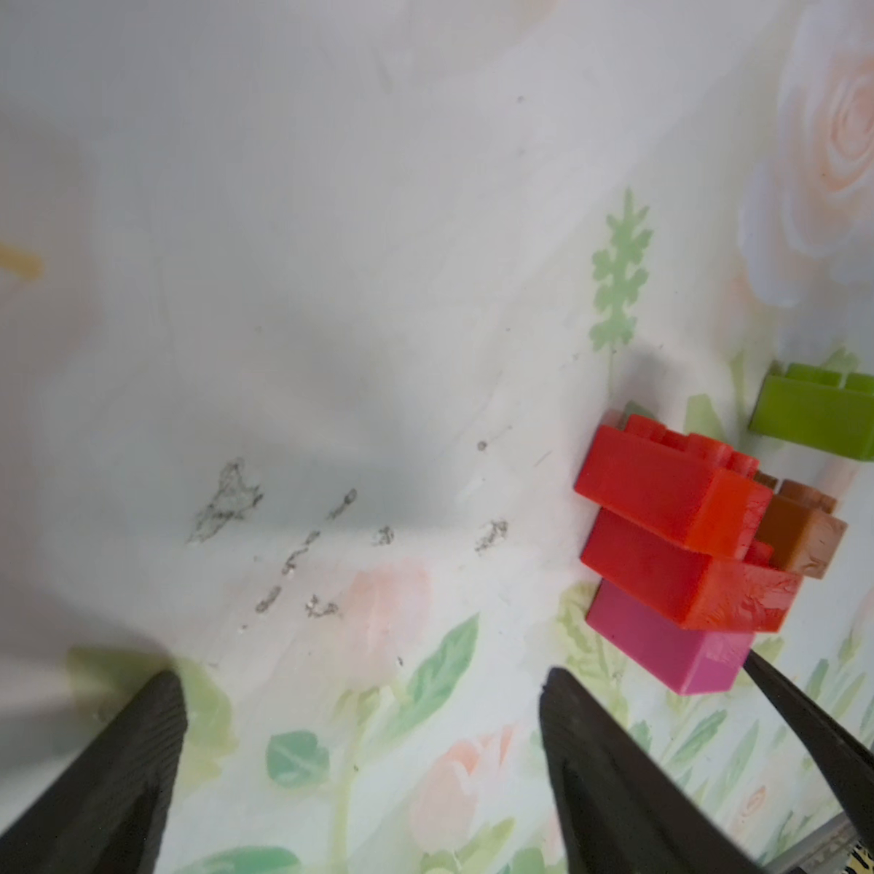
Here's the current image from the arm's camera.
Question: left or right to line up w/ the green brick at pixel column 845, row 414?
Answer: right

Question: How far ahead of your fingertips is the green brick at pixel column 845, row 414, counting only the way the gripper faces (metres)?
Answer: 0.079

